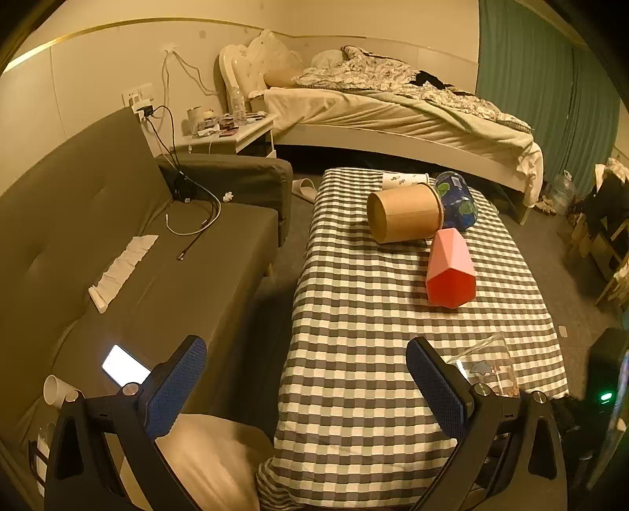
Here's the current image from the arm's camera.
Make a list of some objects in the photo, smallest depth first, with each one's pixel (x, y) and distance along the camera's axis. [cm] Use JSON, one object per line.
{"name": "bed", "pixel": [355, 429], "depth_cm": 18.1}
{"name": "clear glass cup", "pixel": [489, 362], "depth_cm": 20.8}
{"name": "brown cardboard bucket", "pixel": [414, 212], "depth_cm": 28.9}
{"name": "blue plastic jar", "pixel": [461, 212], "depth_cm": 33.5}
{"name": "smartphone", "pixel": [122, 368], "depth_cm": 38.8}
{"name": "white tissue strip", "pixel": [111, 281], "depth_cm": 55.4}
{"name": "white paper cup", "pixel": [195, 115], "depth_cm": 90.5}
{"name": "clear plastic bottle", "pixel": [238, 102], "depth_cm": 91.3}
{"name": "white nightstand", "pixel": [245, 135], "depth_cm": 92.6}
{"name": "bed", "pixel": [307, 116], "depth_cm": 122.8}
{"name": "slipper", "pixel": [304, 188], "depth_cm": 139.2}

